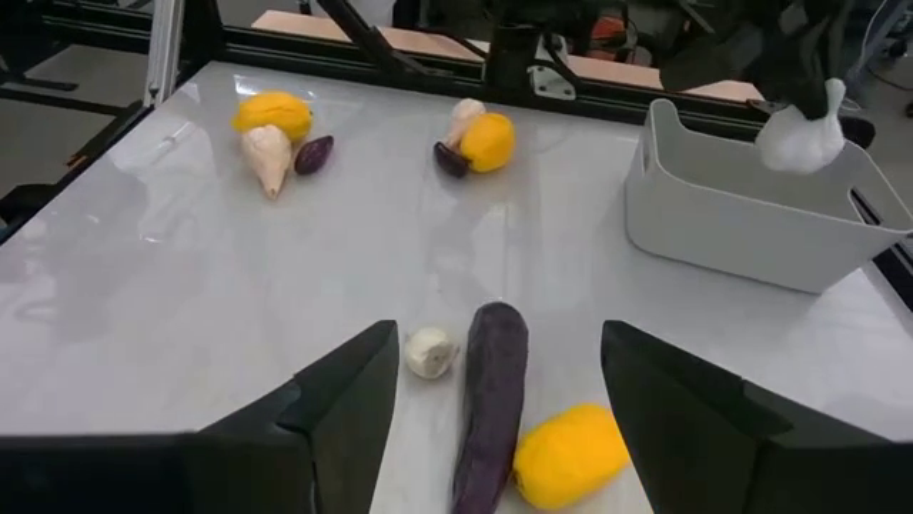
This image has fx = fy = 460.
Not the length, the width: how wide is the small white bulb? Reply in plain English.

I'd say 3.3 cm.

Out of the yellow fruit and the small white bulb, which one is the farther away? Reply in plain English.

The small white bulb, by depth.

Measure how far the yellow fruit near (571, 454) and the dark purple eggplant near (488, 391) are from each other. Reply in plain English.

Roughly 5.3 cm.

